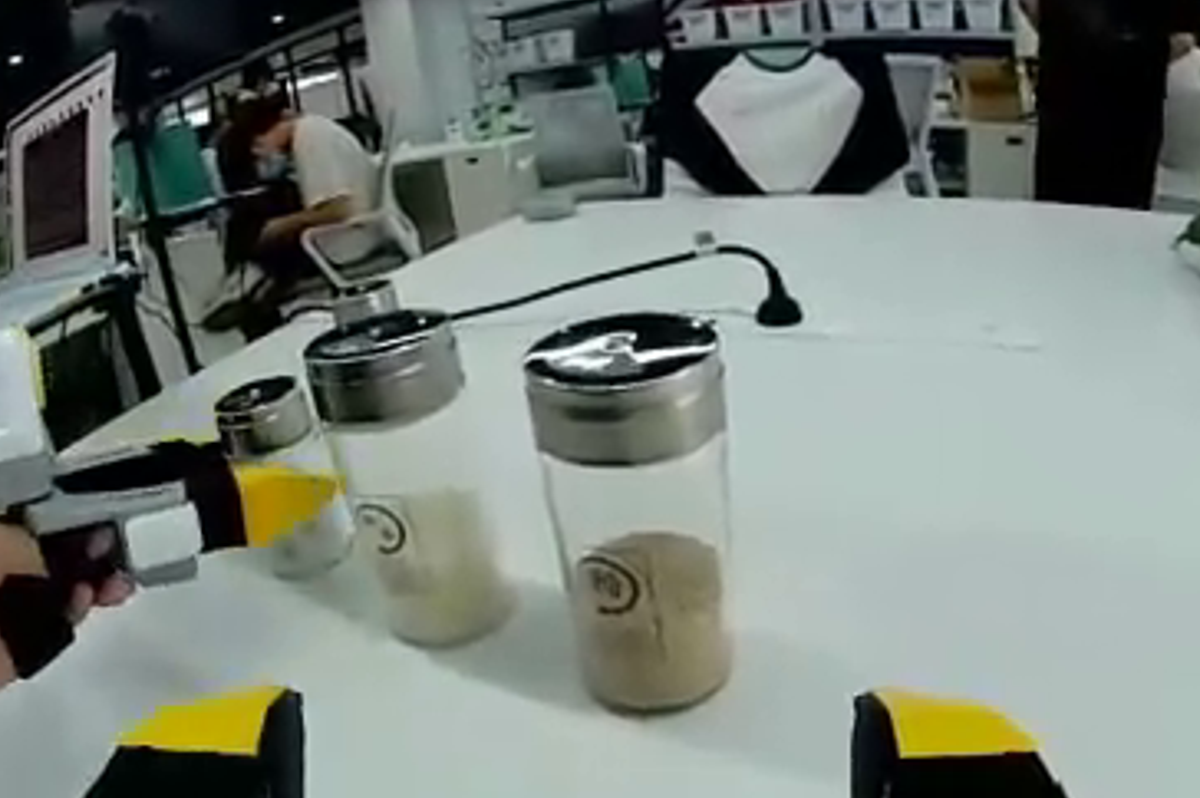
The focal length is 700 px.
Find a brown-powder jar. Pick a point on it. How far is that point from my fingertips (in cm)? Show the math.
Where the fingertips would meet: pixel (633, 672), depth: about 12.8 cm
Brown-powder jar: pixel (634, 512), depth: about 17.8 cm
Forward = object depth - fingertip depth = 17.8 - 12.8 = 5.0 cm
Right of the fingertips: about 0.4 cm
Down from the fingertips: about -2.3 cm
Distance = sqrt(forward^2 + right^2 + down^2) = sqrt(5.0^2 + 0.4^2 + (-2.3)^2) = 5.5 cm
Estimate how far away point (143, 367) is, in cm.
81.3
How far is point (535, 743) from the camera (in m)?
0.206
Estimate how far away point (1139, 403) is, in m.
0.323
